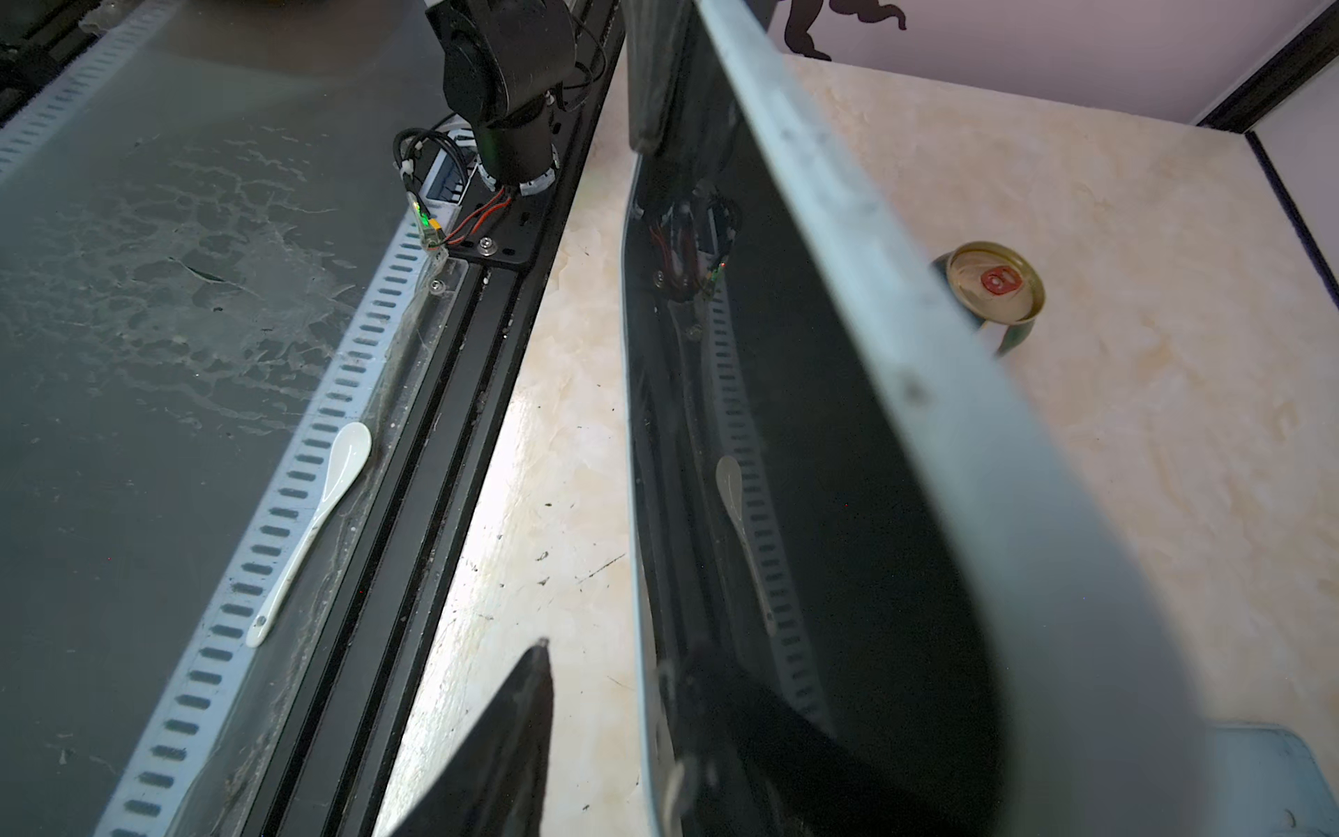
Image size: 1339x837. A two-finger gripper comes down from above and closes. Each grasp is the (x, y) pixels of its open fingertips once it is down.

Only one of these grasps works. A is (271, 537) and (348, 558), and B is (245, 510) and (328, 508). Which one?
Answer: A

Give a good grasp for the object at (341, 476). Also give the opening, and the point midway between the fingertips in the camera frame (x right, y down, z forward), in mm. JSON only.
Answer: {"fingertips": [[271, 526], [364, 536]], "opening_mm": 57, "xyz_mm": [-207, 78, 292]}

